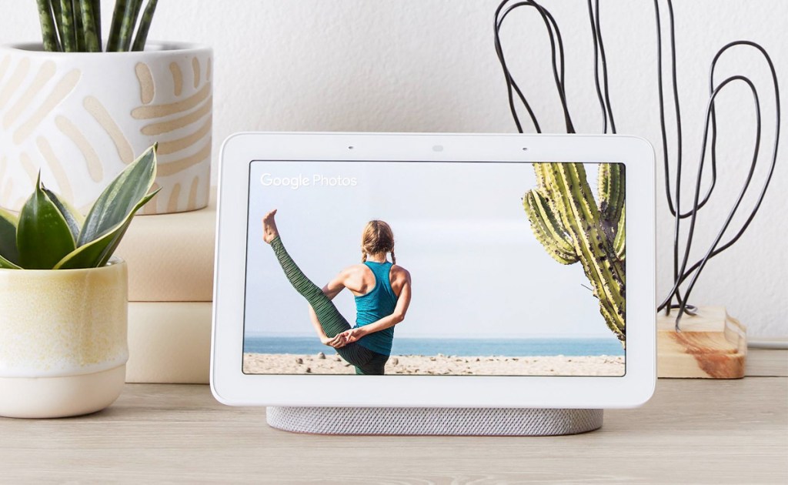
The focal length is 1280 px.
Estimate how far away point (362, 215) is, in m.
0.53
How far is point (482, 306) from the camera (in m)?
0.52
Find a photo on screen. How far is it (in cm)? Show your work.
Location: (435, 268)
Edge pixels: (249, 268), (624, 268)
Span in pixels = 624 - 249 = 375 px
True span ≈ 15.3 cm
Depth = focal length · true span / span in pixels = 1280 · 15.3 / 375 = 52.2 cm
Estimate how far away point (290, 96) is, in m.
0.69
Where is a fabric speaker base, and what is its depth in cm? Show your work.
Location: (435, 421)
Edge pixels: (265, 416), (601, 421)
Span in pixels = √((601 - 265)² + (421 - 416)²) = 336 px
True span ≈ 13.5 cm
Depth = focal length · true span / span in pixels = 1280 · 13.5 / 336 = 51.4 cm
